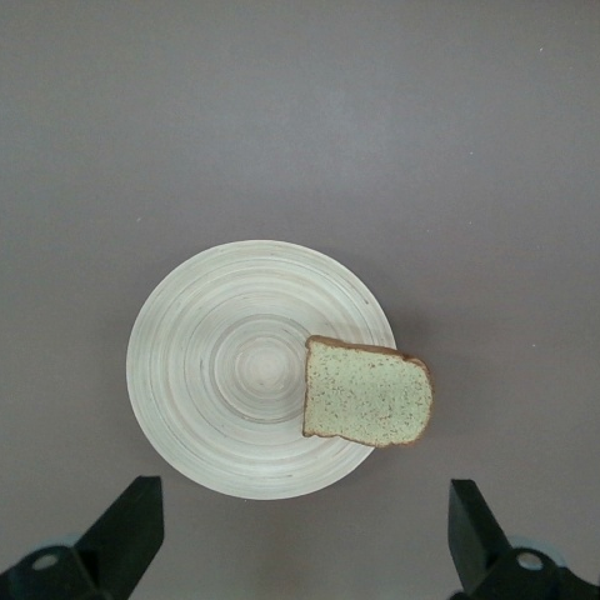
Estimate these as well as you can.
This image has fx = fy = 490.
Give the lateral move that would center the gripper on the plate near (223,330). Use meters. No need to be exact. left 0.12 meters
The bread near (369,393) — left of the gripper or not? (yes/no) no
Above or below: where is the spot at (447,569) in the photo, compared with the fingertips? below
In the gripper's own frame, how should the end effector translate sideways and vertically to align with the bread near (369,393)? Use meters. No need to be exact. right 0.04 meters, down 0.06 meters
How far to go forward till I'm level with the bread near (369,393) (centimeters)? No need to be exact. 35 centimeters
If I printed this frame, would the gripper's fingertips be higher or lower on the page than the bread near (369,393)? lower
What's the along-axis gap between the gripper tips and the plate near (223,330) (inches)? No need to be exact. 15 inches
